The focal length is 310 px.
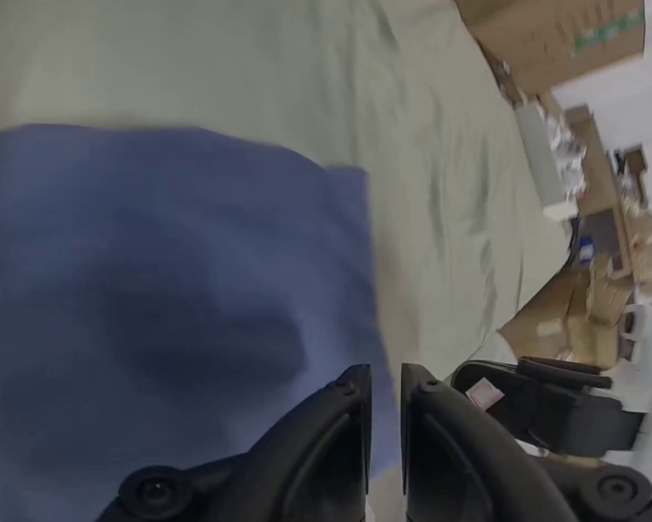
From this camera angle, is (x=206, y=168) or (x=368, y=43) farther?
(x=368, y=43)

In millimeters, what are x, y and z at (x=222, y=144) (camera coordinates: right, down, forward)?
(-59, -62, 158)

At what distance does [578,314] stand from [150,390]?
4.342 feet

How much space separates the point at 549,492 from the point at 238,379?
0.135 metres

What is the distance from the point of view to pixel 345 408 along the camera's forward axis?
0.082 meters

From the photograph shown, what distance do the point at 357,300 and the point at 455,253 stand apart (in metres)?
0.143

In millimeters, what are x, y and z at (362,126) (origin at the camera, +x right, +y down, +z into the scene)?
(26, -107, 231)

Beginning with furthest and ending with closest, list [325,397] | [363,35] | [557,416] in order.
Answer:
[363,35] → [557,416] → [325,397]

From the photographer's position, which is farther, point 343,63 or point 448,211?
point 448,211

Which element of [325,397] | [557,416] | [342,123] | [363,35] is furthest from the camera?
[363,35]

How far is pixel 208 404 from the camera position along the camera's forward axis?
0.131 metres

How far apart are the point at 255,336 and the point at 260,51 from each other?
0.182 meters

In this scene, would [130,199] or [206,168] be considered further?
[206,168]

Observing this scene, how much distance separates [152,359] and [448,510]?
12.3 cm

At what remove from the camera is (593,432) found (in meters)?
0.109

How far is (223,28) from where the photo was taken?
0.539 ft

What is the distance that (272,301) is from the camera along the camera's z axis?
164mm

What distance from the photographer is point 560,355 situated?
0.997m

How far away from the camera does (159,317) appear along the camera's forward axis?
0.126 metres

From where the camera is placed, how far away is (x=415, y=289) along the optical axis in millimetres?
240

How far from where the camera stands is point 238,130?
6.56 inches

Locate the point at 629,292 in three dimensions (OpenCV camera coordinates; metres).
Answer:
(1.392, 0.183, 0.961)

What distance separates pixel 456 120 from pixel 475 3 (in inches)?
19.38
